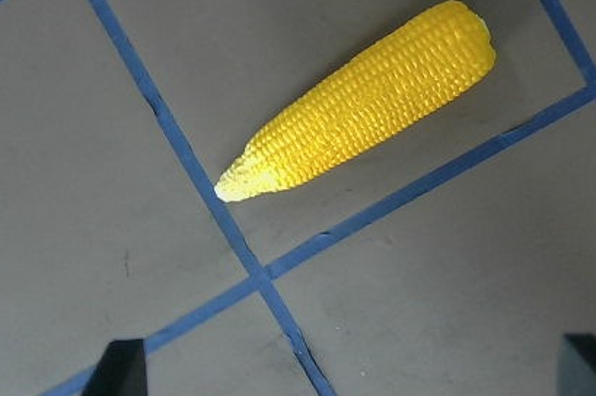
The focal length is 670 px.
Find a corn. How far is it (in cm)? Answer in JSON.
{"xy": [437, 56], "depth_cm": 36.6}
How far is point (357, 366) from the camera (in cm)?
42.1
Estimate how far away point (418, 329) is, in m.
0.417
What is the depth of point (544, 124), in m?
0.407
